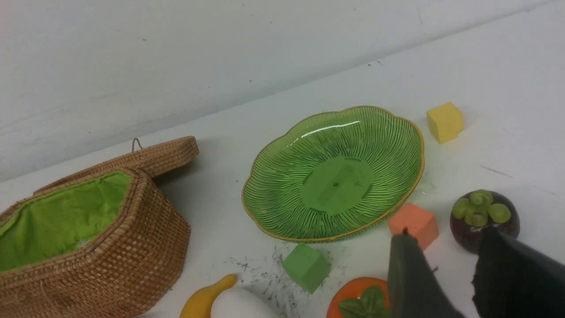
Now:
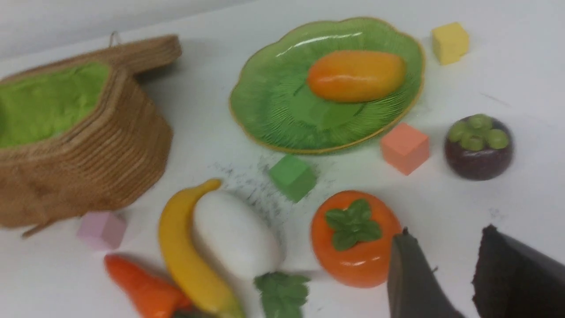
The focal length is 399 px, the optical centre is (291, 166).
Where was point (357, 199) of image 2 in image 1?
[370, 287]
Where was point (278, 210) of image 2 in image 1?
[294, 302]
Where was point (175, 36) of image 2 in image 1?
[192, 138]
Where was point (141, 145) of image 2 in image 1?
[160, 246]
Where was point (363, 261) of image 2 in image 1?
out of view
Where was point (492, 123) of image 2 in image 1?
[493, 197]
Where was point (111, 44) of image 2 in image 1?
[133, 149]
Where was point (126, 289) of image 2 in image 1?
out of view
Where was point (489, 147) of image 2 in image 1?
[493, 222]
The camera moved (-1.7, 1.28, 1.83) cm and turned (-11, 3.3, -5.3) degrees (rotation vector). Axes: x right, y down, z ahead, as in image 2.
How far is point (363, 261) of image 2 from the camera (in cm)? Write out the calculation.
Same point in image 1: out of view, so can't triangulate
Estimated depth ≈ 32.4 cm
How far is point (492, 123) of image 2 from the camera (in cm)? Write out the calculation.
Same point in image 1: (493, 197)
Lens distortion: small
Corrected for the turn = (493, 197) rotated by (11, -3.3, 5.3) degrees = (465, 137)
Parallax in x = 465 - 492 = -27 px
Pixels from centre = 465 - 291 = 174 px
Depth = (focal length * move right - pixels from centre * move ahead) / parallax = (399 * (-1.7) - 174 * 1.83) / (-27) = (-678.3 - 318.42) / (-27) = -996.72 / (-27) = 36.9 cm
